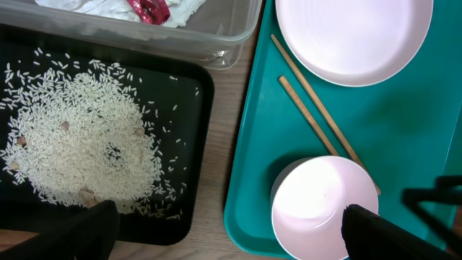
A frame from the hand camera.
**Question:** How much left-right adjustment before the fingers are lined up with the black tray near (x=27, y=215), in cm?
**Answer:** It comes to 21.8 cm left.

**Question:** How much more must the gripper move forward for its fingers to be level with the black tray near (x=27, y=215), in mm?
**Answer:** Something like 112 mm.

